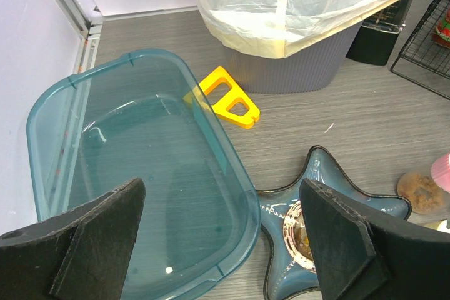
<question>For the star-shaped dish located at column 290, row 279 to end up at the translucent teal tub located at column 123, row 124, does it shift right or left?</question>
<answer>Left</answer>
<question>To get the ribbed grey bin located at column 300, row 73 over to the translucent teal tub located at column 123, row 124, would it have to go right or left in the image?</question>
<answer>Left</answer>
<question>To head to the star-shaped dish located at column 290, row 279, should the ribbed grey bin located at column 300, row 73 move down or up in the image?</question>
<answer>Down</answer>
<question>To reach the star-shaped dish located at column 290, row 279, which vertical direction in the picture must the translucent teal tub located at column 123, row 124 travel?</question>
<answer>Down</answer>
